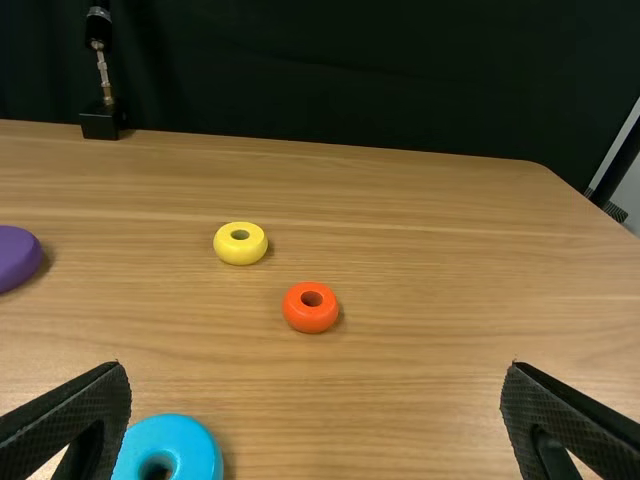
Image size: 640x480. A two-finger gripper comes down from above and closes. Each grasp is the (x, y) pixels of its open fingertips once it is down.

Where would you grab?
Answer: [[269, 307], [350, 320]]

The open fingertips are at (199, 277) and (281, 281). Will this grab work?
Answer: No

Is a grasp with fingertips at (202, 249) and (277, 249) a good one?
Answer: Yes

